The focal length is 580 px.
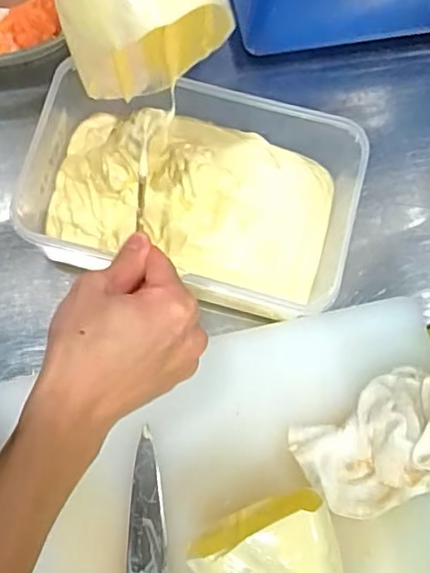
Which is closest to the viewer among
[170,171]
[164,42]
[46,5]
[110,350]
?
[110,350]

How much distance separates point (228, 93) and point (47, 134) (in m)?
0.15

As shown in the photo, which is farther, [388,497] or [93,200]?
[93,200]

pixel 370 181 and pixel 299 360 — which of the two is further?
pixel 370 181

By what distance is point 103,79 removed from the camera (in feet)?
1.34

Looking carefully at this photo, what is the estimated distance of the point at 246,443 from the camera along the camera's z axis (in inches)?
17.95

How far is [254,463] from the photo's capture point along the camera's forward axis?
0.45 m

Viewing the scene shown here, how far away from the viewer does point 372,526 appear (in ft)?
1.47

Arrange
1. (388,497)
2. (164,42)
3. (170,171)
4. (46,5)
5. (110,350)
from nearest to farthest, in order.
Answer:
(110,350) < (164,42) < (388,497) < (170,171) < (46,5)

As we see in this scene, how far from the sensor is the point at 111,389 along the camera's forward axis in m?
0.30

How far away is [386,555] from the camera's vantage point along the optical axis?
44.0 centimetres

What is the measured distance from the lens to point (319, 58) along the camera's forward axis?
0.61m

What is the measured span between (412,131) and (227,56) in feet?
0.62

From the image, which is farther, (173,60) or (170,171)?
(170,171)

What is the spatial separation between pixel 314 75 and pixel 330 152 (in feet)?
0.45

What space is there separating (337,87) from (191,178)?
206 millimetres

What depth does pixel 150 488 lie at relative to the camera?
43.2 cm

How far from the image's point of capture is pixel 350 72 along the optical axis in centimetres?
60.8

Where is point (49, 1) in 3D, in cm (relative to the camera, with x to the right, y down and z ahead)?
(-15.0, -25.4, 55.1)

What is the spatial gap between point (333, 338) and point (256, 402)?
0.08 m

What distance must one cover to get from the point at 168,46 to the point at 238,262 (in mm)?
162

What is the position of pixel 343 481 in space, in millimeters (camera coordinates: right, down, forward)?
(99, 149, 444)

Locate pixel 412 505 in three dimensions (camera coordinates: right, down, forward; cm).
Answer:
(15.4, 17.2, 45.4)
